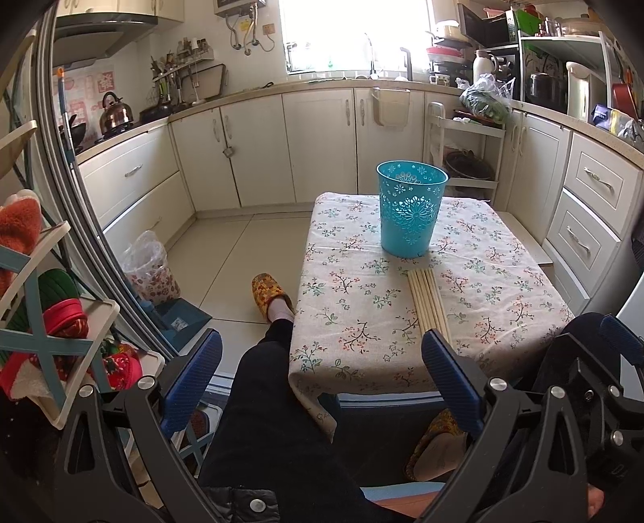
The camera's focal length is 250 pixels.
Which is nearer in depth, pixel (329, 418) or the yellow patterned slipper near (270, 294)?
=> Pixel (329, 418) is in front.
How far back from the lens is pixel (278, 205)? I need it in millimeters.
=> It's roughly 1505 millimeters from the lens.
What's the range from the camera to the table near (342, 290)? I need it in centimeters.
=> Estimated at 40.4 centimeters.
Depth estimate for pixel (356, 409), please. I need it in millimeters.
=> The camera is 613 millimeters from pixel (356, 409).
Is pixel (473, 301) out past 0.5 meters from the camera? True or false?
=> False.
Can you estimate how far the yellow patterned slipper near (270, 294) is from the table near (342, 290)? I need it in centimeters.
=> Best guess: 52.0 centimeters.
